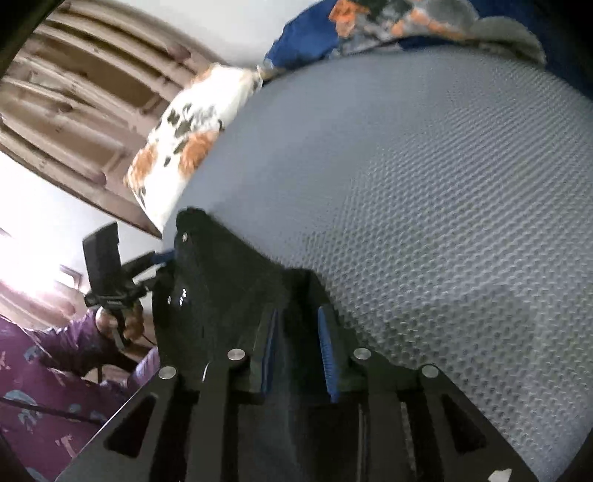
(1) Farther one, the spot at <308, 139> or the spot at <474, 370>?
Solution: spot at <308, 139>
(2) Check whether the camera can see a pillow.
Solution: Yes
